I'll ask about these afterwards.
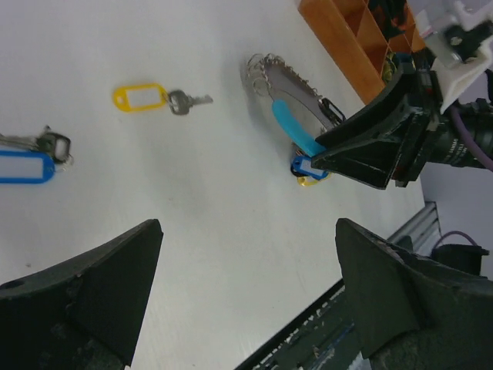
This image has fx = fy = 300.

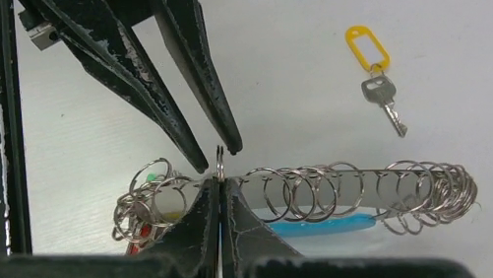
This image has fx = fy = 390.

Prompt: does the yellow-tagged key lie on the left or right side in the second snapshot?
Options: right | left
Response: right

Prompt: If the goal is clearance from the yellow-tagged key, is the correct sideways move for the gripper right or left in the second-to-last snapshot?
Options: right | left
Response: right

